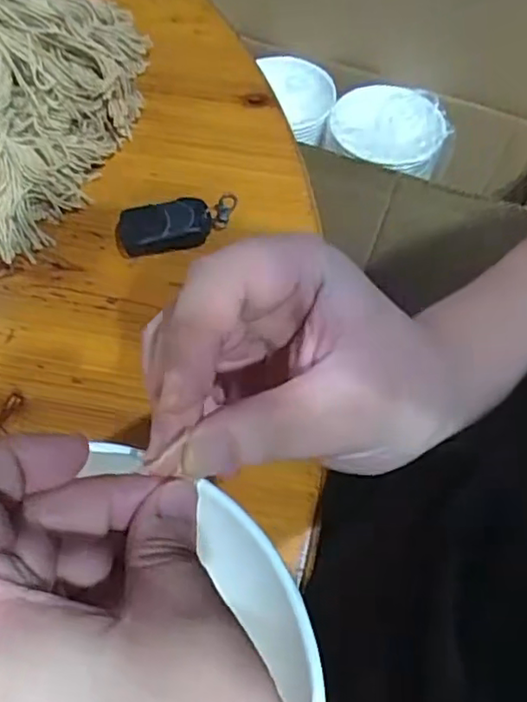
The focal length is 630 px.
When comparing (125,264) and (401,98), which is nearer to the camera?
(125,264)

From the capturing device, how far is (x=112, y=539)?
0.623 ft

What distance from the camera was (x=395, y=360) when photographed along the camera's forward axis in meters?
0.227

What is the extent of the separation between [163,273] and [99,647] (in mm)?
319

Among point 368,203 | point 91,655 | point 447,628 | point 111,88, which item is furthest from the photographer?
point 368,203

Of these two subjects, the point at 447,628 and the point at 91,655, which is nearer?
the point at 91,655

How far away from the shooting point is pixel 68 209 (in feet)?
1.453

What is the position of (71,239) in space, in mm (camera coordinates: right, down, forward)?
(-134, -77, 435)

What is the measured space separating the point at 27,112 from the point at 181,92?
131 mm

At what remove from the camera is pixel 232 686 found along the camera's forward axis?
129mm

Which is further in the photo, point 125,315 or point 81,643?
point 125,315

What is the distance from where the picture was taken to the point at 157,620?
5.53 inches

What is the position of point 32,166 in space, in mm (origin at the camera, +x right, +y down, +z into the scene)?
(-161, -128, 437)

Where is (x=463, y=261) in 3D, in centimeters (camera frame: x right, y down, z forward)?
(18.2, -8.0, 61.5)

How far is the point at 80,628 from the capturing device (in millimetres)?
128

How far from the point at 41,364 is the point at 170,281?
0.101 metres

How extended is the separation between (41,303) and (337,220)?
1.024 ft

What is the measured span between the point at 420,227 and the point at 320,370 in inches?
16.77

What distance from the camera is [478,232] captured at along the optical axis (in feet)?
1.967

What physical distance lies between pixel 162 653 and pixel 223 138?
432 millimetres

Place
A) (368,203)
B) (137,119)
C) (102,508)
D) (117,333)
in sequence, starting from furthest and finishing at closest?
(368,203)
(137,119)
(117,333)
(102,508)

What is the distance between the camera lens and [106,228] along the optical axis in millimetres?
443

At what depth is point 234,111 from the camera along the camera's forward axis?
1.678 ft
